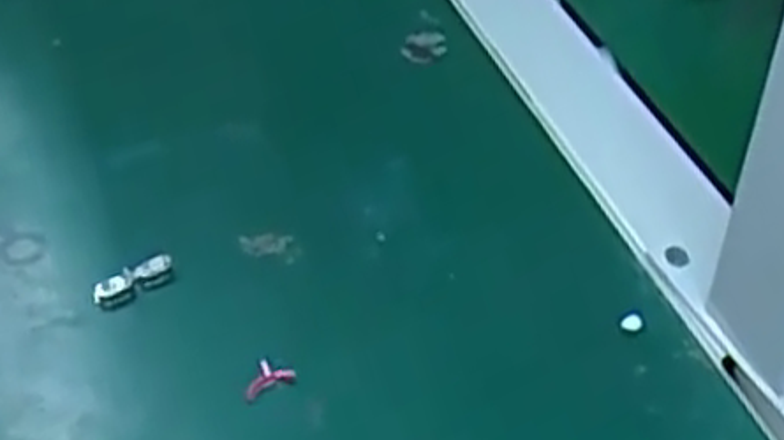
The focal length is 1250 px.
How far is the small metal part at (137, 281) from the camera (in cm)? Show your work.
Edge pixels: (93, 301), (173, 261)
Actual span: about 2.7 cm
Span in pixels = sqrt((173 - 93)^2 + (301 - 261)^2) = 89 px
Depth = focal length * actual span / span in pixels = 1250 * 2.7 / 89 = 37.9 cm
